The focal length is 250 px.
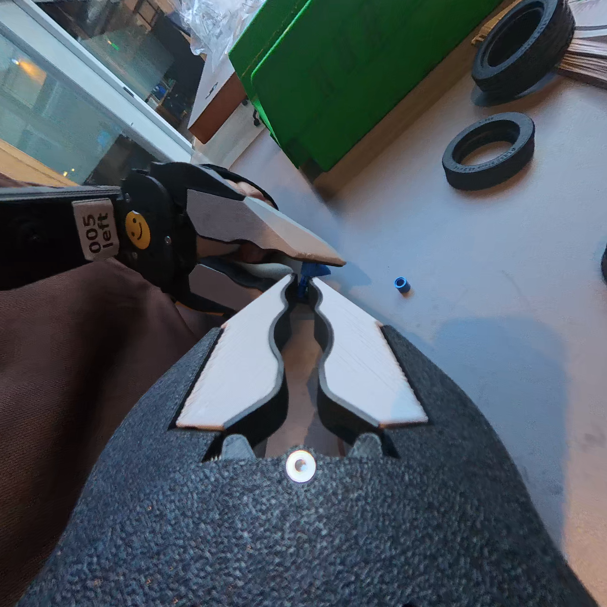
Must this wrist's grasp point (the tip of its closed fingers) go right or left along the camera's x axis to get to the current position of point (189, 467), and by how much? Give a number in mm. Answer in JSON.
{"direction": "left", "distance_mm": 24}

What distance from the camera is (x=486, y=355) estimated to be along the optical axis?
0.385 feet

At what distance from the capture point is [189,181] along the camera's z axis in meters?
0.148

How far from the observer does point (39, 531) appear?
12.5 cm

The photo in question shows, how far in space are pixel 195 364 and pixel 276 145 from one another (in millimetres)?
385

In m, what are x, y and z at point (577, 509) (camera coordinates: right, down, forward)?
(0.091, 0.069, 0.085)

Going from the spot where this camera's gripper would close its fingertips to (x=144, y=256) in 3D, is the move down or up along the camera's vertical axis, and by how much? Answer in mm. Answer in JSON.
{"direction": "up", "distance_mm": 19}

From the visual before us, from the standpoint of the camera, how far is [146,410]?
0.066 m

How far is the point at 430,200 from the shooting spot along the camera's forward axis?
170 millimetres

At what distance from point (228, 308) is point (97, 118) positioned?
15.449 ft

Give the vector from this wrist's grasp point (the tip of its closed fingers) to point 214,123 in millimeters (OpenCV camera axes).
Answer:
(-149, -288, 276)

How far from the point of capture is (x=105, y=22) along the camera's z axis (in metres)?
3.943

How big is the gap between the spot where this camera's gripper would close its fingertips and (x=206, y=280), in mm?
66

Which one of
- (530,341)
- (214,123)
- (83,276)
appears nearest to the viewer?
(530,341)

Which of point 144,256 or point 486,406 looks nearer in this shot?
point 486,406

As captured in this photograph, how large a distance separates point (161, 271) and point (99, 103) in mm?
4597

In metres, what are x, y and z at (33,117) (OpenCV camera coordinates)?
(-3.093, -2.133, 2.919)

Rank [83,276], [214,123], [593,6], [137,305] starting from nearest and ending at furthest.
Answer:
1. [593,6]
2. [83,276]
3. [137,305]
4. [214,123]

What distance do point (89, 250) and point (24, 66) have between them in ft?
15.464

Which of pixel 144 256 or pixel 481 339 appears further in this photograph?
pixel 144 256

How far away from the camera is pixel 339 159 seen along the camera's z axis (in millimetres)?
252

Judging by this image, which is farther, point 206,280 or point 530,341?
point 206,280

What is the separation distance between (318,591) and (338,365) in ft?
0.161

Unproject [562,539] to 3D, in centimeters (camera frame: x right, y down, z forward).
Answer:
(8.6, 7.8, 8.4)

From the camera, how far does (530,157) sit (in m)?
0.139

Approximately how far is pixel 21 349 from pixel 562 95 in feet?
1.148

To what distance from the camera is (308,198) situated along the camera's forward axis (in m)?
0.264
